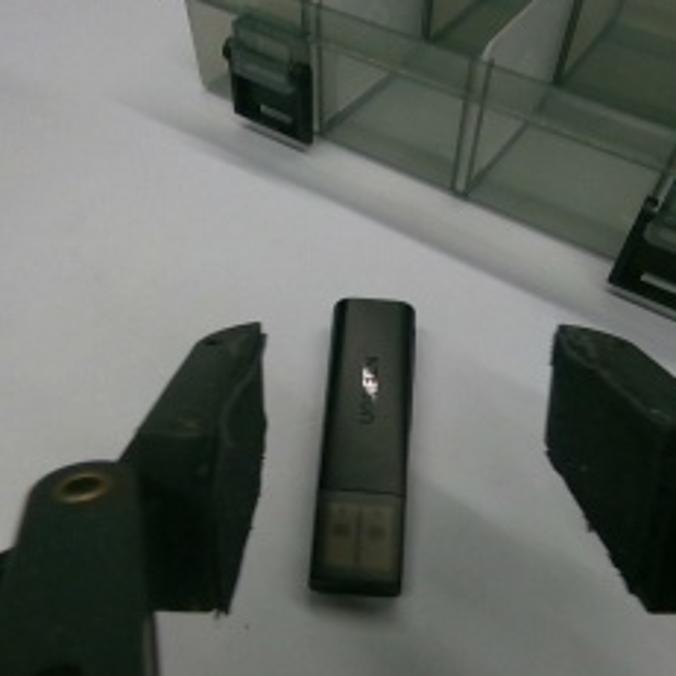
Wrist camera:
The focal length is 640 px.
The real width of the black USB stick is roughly 16 mm.
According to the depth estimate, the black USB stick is 120 mm from the camera.
